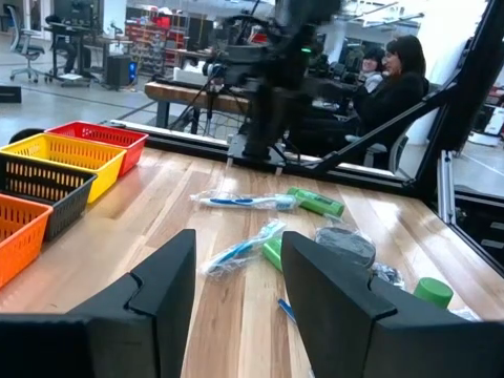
[request] Which side of the fingers is the black bin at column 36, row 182 on, and how far over?
[reply] Left 25.2 centimetres.
[request] What is the remaining forward travel for the fingers to reach the black bin?
[reply] 34.8 centimetres.
